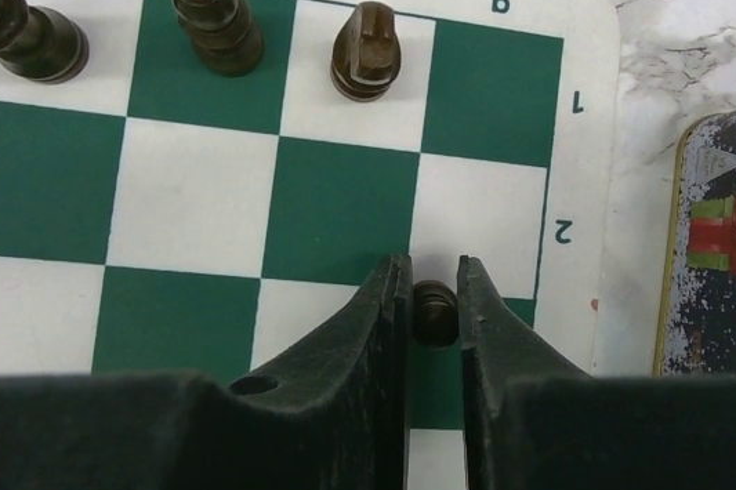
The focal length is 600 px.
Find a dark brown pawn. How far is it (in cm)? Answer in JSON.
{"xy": [211, 7], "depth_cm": 11.7}
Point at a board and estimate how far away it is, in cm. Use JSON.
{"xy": [134, 217], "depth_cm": 14.8}
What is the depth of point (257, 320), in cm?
15.3
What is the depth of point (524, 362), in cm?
8.1
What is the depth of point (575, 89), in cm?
17.2
